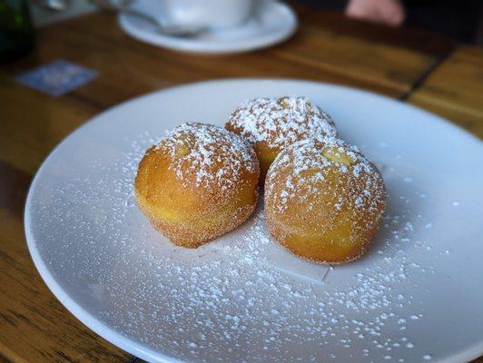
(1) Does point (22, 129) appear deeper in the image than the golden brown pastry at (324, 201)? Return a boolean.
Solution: True
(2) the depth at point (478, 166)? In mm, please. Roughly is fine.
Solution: About 436 mm.
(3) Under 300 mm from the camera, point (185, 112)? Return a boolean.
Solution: False
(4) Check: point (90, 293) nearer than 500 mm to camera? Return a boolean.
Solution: True
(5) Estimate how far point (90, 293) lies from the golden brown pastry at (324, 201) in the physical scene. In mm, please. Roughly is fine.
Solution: About 115 mm.
